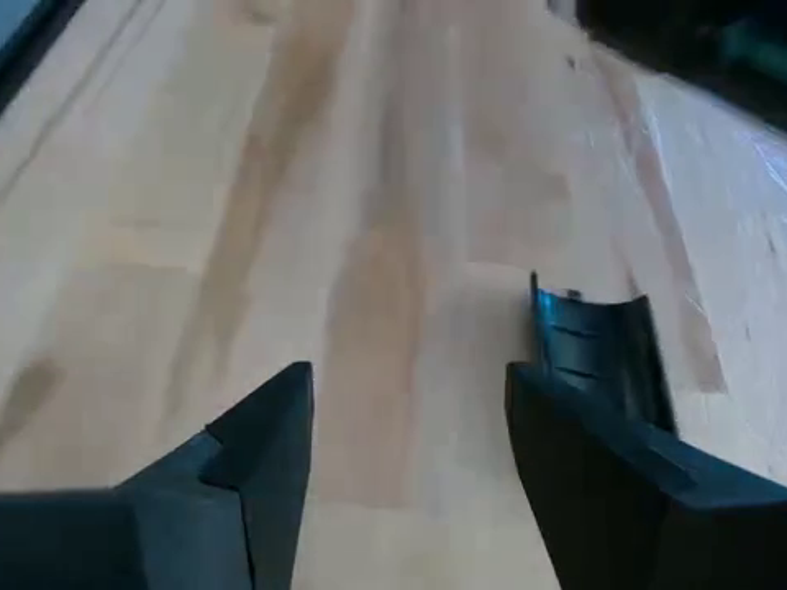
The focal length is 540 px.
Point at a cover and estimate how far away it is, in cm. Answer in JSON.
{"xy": [595, 335], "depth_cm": 17.4}
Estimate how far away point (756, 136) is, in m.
0.244
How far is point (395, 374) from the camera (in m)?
0.164
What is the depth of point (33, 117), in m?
0.212
